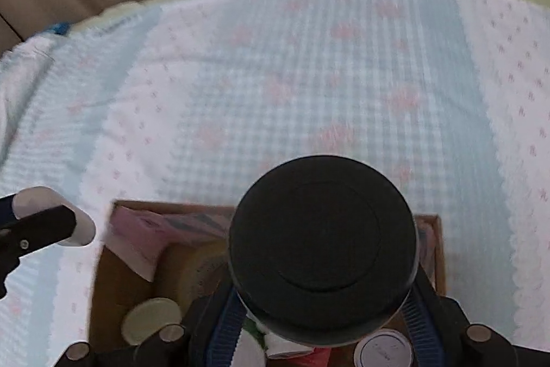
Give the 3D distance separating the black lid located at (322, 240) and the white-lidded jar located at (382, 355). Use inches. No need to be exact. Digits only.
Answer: 9
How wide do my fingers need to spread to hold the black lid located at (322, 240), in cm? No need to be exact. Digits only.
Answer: 5
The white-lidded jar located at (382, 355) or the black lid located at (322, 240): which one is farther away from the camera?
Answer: white-lidded jar
